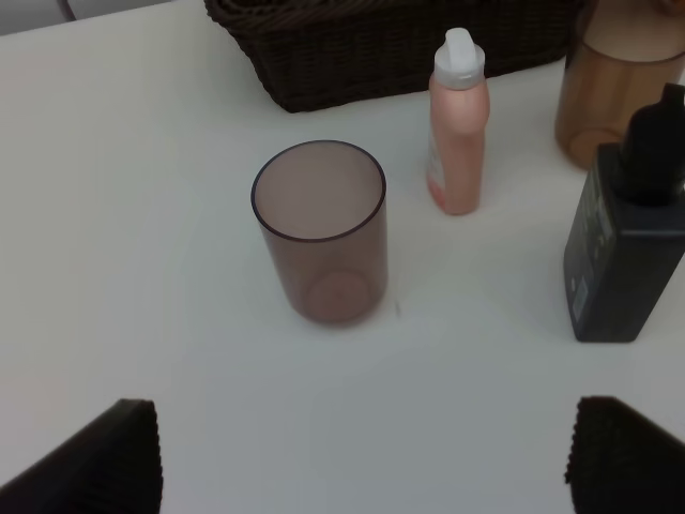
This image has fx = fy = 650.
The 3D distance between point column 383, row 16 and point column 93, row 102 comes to 25.2 centimeters.
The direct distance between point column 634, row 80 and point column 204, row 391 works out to 31.5 centimeters.
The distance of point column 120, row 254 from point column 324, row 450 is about 19.9 centimeters.
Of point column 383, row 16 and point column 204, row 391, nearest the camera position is point column 204, row 391.
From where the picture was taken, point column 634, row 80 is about 39.1 centimeters away.
